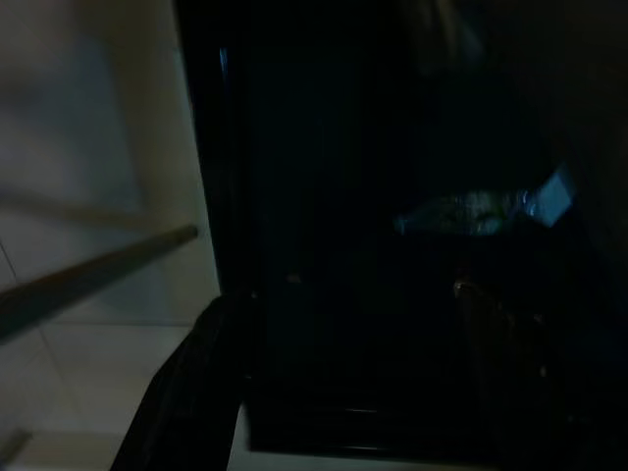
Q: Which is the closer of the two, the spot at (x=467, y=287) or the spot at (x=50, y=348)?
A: the spot at (x=467, y=287)
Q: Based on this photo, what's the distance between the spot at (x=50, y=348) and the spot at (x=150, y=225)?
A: 40.5 cm
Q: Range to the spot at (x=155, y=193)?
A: 75.6 cm
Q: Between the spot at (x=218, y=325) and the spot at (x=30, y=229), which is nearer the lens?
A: the spot at (x=218, y=325)
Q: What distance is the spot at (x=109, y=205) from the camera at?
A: 77.4 cm
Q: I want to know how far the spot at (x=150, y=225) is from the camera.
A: 77.9 cm
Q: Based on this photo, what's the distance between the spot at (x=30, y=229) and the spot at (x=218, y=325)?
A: 90.7 cm
